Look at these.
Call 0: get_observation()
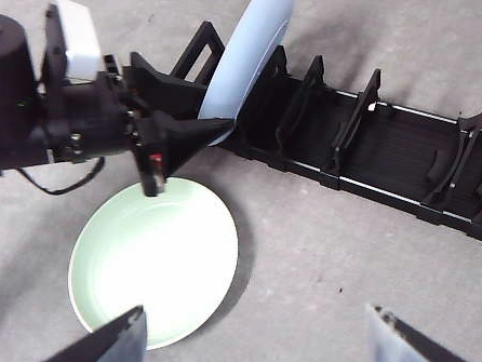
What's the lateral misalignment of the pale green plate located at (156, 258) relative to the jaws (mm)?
125 millimetres to the left

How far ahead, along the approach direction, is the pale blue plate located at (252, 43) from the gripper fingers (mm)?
340 millimetres

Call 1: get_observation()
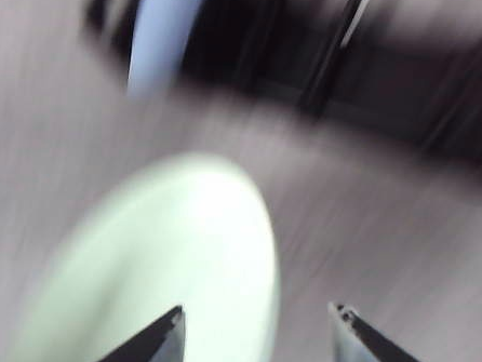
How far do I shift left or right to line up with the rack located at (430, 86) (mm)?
146 millimetres to the right

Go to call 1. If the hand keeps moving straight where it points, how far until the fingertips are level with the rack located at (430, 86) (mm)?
330 millimetres

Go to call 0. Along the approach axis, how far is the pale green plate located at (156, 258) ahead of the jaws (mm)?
392 millimetres

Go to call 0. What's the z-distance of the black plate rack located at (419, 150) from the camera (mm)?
528 millimetres

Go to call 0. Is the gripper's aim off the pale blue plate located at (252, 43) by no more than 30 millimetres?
no

